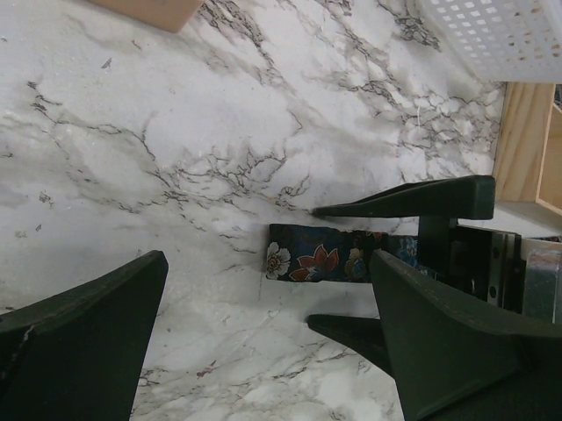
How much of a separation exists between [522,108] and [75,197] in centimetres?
45.8

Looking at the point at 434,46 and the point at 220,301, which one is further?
the point at 434,46

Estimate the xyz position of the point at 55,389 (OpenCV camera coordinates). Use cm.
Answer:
(-5.2, 4.0, 7.7)

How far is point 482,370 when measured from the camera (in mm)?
68

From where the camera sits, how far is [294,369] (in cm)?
26.2

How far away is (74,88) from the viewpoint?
17.0 centimetres

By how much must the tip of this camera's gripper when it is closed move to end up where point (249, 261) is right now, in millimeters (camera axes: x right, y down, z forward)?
(-16, 13, 84)

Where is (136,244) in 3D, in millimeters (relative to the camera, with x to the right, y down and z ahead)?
(-82, 17, 192)

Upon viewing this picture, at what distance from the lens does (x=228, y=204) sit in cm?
22.2

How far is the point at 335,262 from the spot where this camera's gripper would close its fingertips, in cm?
8.2

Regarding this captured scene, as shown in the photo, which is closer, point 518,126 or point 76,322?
point 76,322

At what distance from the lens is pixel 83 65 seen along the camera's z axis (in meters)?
0.172

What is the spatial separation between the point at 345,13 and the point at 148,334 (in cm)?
26.3

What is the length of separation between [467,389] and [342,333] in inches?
6.57

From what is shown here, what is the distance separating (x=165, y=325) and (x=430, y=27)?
1.133ft

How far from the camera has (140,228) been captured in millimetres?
193

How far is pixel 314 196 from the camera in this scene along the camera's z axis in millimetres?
261

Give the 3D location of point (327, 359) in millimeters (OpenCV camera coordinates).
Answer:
(35, 118, 280)

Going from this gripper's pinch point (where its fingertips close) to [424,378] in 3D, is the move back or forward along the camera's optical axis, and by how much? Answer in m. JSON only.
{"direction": "back", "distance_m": 0.054}

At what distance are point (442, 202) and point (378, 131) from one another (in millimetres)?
129

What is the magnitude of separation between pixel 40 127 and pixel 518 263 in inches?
9.54

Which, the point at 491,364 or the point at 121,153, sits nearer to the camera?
the point at 491,364

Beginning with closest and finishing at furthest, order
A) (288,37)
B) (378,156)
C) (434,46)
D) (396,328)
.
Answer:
(396,328) < (288,37) < (378,156) < (434,46)

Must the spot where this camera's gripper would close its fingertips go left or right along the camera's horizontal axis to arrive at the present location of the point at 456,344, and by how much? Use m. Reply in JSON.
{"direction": "right", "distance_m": 0.046}

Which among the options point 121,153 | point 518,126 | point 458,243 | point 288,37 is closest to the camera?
point 121,153

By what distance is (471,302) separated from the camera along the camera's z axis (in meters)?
0.089

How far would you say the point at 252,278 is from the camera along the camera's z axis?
0.772 ft
